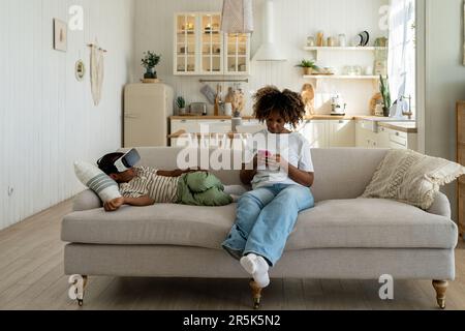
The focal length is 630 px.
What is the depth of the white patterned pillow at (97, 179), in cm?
333.2
